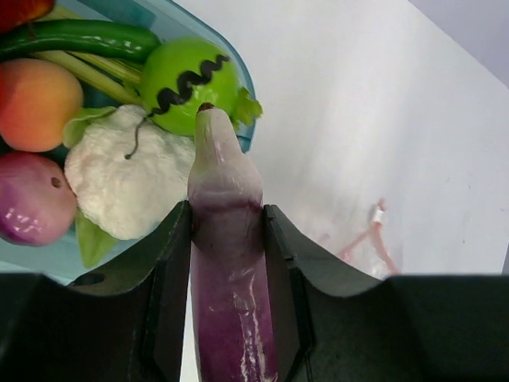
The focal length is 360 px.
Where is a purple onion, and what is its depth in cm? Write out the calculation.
Position in the image: (27, 197)
Edges: (23, 243), (34, 153)
Size in the image = sqrt((34 - 23)^2 + (243 - 153)^2) = 91 px
Actual size: about 7.2 cm
Distance = focal length * actual size / size in the image = 360 * 7.2 / 91 = 28.5 cm
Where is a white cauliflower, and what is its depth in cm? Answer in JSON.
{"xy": [128, 170], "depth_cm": 28.5}
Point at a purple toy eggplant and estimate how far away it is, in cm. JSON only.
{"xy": [225, 248], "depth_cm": 14.1}
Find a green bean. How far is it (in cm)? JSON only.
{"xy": [77, 36], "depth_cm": 29.2}
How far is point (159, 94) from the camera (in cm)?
27.5
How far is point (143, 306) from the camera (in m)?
0.067
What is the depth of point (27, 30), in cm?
27.3
